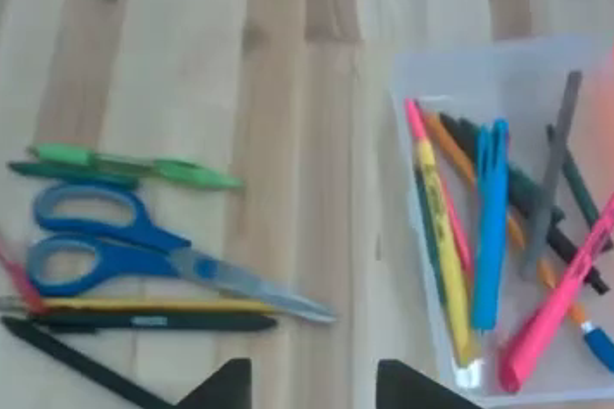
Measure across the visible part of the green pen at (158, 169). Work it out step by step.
Real span ~ 13.9 cm
Opposite edges: (32, 148), (241, 183)
Span in the image = sqrt((241 - 32)**2 + (183 - 148)**2) = 212 px
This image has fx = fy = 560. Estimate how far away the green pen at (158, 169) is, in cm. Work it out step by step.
Distance from the camera = focal length * real span / span in the image = 560 * 13.9 / 212 = 36.7 cm
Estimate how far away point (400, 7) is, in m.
0.40
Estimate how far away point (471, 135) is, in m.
0.35
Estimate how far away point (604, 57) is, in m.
0.34
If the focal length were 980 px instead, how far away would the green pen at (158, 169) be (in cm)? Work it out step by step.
Distance from the camera = focal length * real span / span in the image = 980 * 13.9 / 212 = 64.3 cm
